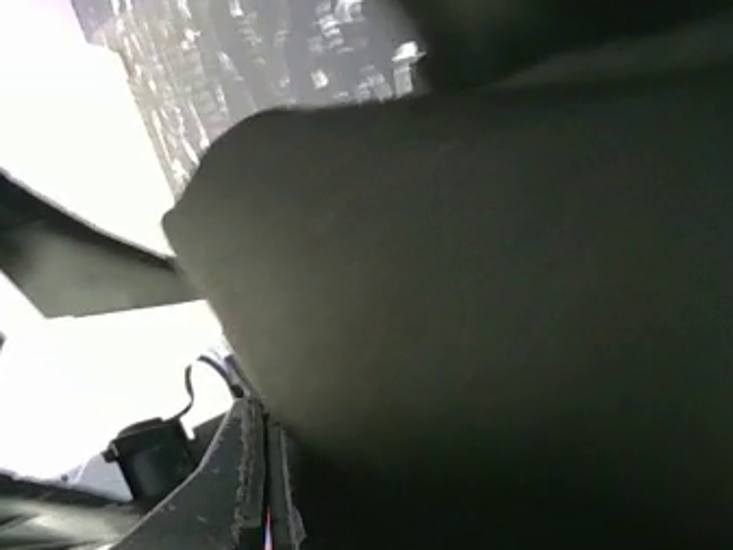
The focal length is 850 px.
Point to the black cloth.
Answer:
[618, 205]

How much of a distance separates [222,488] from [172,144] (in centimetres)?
55.5

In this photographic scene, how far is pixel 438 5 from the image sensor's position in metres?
0.213

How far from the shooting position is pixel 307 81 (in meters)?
0.316

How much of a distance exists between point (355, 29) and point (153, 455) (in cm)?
48.7

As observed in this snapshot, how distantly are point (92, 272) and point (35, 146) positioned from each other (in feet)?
2.049

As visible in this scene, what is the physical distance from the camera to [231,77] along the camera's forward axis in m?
0.407

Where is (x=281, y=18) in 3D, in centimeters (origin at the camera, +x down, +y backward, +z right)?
(-9.4, -31.3, -3.2)

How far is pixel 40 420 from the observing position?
950 millimetres

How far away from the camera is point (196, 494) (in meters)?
0.095

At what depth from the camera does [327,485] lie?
10.0 cm

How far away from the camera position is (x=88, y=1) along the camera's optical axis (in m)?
0.713

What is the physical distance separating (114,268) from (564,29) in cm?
18.8

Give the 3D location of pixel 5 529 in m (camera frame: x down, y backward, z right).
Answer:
(0.076, -0.243, -0.108)

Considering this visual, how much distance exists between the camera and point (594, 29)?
16.6 centimetres
